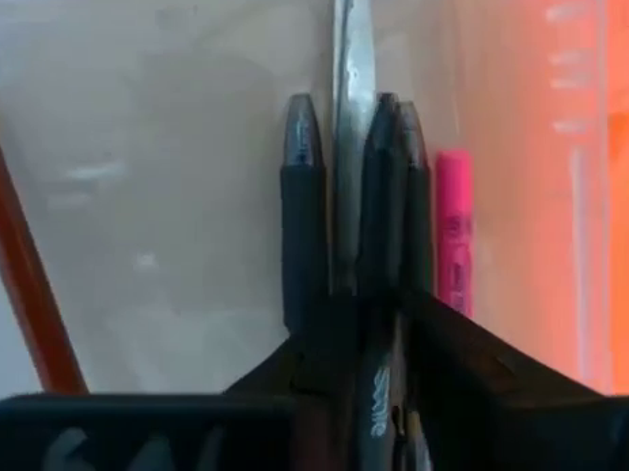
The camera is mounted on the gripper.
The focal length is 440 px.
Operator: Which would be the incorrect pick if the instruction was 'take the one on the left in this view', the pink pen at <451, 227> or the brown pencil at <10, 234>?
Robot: The pink pen
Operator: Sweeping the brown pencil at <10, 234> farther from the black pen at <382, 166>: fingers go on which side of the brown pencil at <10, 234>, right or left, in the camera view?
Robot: Right
